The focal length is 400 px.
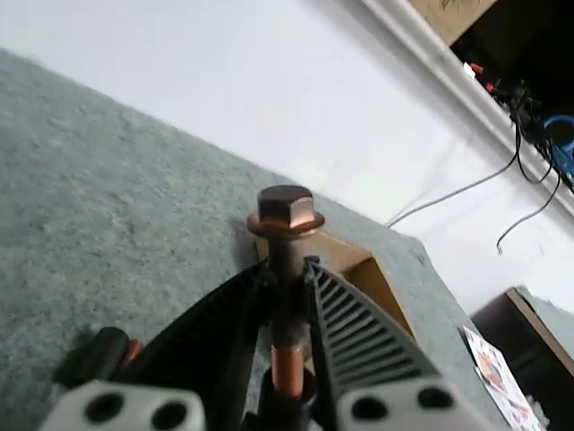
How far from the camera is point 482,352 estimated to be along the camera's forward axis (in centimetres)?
58.1

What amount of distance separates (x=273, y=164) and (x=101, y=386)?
50.1cm

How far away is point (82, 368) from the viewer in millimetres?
203

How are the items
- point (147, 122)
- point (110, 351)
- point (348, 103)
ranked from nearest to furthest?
point (110, 351), point (147, 122), point (348, 103)

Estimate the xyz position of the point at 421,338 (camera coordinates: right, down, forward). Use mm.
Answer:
(168, 152, 504)

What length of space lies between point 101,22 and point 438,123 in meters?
0.469

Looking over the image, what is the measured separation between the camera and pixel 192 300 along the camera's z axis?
297mm

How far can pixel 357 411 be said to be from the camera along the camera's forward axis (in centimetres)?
7.3

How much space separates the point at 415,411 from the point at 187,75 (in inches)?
17.12

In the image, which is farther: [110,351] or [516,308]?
[516,308]

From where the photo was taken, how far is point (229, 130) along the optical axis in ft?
1.658

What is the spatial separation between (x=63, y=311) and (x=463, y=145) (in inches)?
24.92

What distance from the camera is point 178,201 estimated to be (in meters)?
0.373

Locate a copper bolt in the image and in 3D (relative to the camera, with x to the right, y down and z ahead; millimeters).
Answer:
(285, 216), at (0, 0, 104)

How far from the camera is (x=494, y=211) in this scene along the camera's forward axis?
816 millimetres

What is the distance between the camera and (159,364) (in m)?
0.088

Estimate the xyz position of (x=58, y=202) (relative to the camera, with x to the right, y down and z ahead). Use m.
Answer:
(-0.157, -0.009, 0.280)

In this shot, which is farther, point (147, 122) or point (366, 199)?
point (366, 199)
